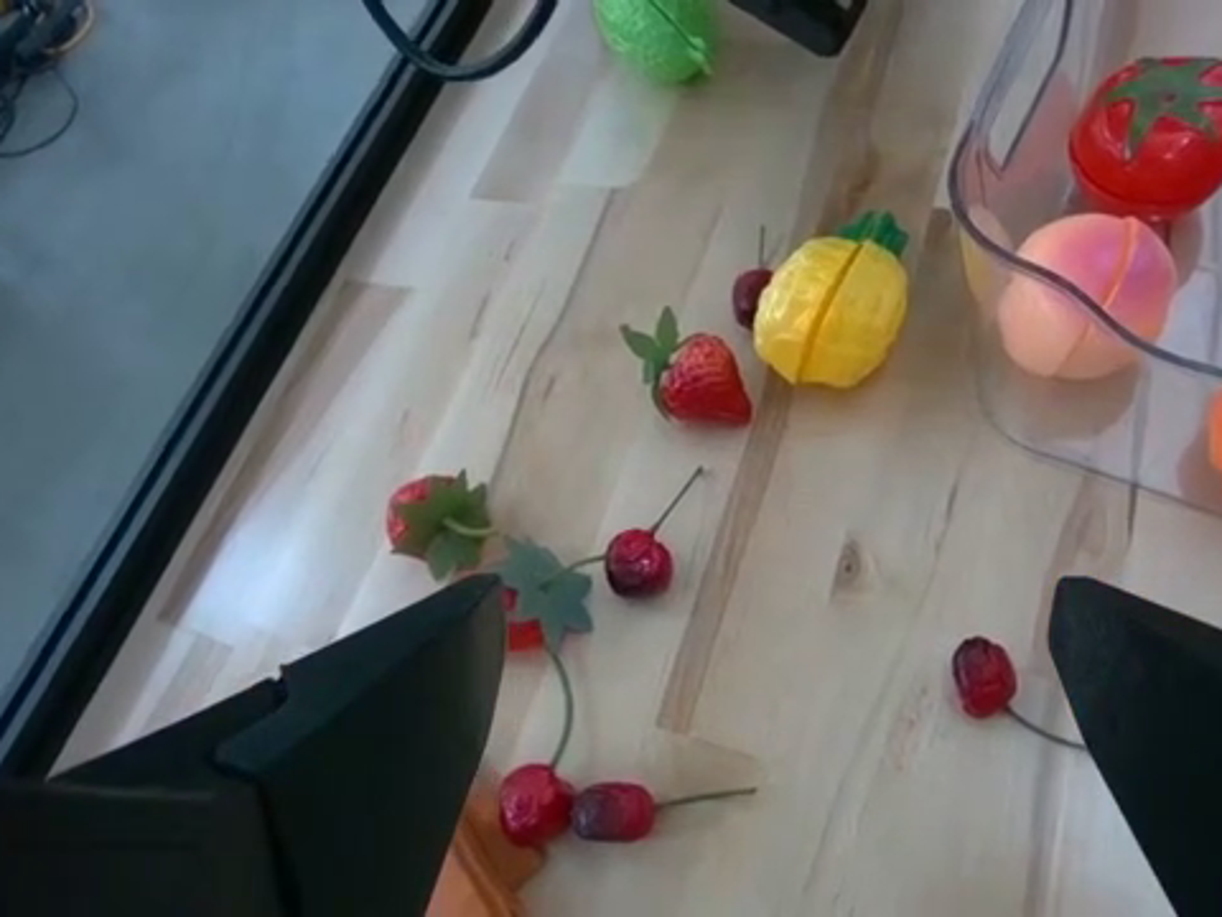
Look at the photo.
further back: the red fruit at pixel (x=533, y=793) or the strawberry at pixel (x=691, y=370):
The strawberry.
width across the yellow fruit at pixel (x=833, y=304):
5.0 centimeters.
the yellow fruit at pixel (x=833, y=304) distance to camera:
27.4 centimeters.
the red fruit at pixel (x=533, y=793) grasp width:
2.2 centimeters.
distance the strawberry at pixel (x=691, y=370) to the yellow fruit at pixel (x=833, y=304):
5.5 centimeters.
